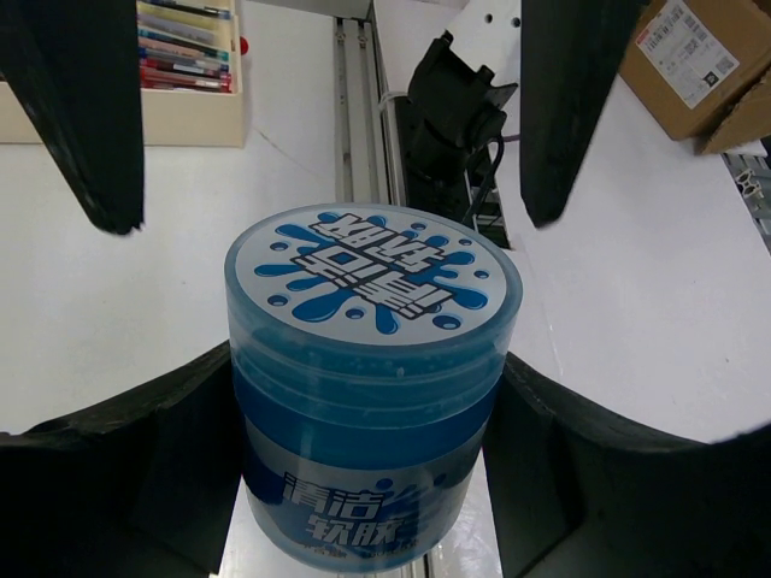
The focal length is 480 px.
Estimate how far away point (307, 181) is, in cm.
48.9
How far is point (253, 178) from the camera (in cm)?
47.4
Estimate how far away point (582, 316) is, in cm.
49.7
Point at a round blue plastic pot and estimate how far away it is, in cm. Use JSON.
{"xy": [374, 312], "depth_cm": 9.0}
